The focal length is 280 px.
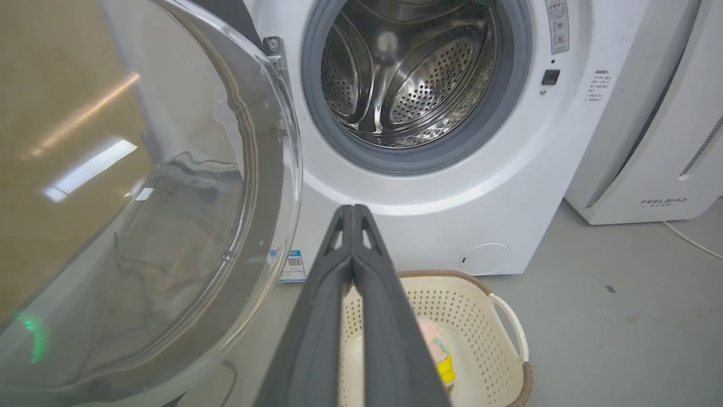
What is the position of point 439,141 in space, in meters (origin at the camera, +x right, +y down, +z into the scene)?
(0.148, -0.102, 0.513)

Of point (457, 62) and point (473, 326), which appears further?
point (457, 62)

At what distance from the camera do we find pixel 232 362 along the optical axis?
0.55m

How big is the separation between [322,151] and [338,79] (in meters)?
0.36

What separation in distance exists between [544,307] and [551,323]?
41 mm

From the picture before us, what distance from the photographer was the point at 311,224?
0.55 metres

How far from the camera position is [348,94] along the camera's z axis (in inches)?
30.47

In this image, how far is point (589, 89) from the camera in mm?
397

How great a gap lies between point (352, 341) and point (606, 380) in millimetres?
484

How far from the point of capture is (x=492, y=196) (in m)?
0.52

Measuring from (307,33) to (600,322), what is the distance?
0.81m

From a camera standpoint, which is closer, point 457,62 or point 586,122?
point 586,122

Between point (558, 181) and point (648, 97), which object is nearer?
point (558, 181)

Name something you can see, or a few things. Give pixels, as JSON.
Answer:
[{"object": "door", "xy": [140, 215]}]

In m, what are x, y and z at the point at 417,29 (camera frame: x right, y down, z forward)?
(0.149, -0.429, 0.697)

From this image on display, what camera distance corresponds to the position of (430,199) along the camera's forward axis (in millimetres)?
537

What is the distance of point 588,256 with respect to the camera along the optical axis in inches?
28.80

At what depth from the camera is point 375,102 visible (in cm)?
80.4
